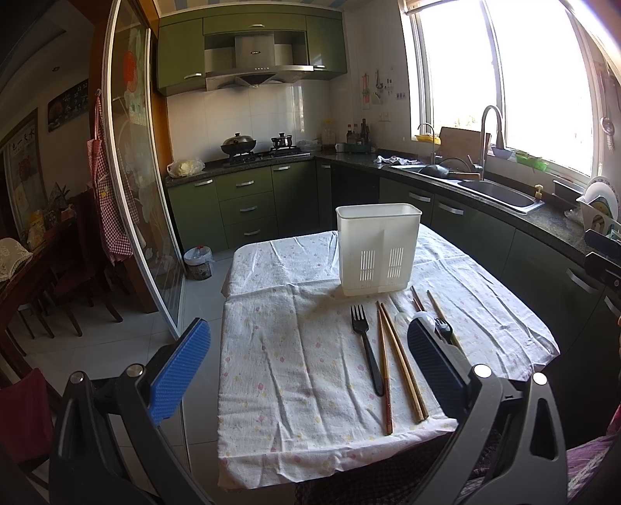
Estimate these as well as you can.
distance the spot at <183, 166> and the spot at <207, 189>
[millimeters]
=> 285 mm
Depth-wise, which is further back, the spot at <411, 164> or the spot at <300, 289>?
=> the spot at <411, 164>
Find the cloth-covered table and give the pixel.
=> <287, 350>
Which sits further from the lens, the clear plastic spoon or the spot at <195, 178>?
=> clear plastic spoon not found
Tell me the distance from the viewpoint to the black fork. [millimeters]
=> 335 mm
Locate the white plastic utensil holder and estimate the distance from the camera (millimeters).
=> <379, 249>, 391 mm
